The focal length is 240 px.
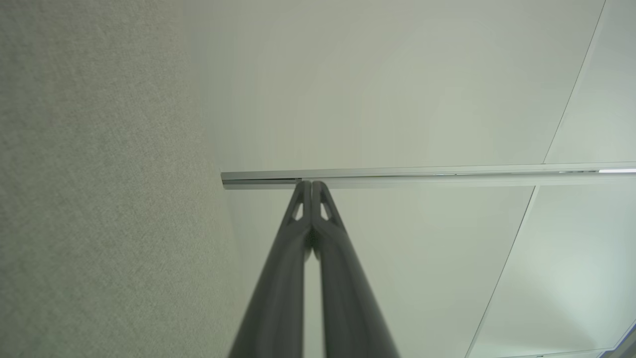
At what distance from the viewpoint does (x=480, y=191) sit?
30.02 inches

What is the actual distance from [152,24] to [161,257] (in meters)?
0.238

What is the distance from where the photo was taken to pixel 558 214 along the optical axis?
30.78 inches

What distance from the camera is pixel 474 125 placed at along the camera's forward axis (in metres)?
0.689

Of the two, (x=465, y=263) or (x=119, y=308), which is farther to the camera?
(x=465, y=263)

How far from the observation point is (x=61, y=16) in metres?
0.148

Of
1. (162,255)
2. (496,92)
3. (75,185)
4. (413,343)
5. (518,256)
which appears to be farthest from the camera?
(413,343)

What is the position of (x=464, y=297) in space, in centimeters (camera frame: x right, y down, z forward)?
(58.0, 50.9, 94.9)

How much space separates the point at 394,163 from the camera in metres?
0.738

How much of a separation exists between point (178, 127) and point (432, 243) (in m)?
0.854

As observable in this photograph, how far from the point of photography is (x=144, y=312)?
0.681 ft

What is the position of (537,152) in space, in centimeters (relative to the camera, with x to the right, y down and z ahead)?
(66.9, -5.1, 72.3)

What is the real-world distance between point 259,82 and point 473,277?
3.337 ft

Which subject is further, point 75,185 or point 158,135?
point 158,135

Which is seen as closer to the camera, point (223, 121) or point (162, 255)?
point (162, 255)

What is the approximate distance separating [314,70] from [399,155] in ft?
1.128

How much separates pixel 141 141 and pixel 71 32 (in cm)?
9.3

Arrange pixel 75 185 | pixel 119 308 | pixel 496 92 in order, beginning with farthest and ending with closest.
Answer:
pixel 496 92, pixel 119 308, pixel 75 185

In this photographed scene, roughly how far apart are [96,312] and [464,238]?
0.955m

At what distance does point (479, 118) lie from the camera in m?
0.681

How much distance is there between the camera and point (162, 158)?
24.6 cm

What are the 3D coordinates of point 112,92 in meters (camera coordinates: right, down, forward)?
(-0.165, -0.062, 0.188)

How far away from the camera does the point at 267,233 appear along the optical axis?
0.836m
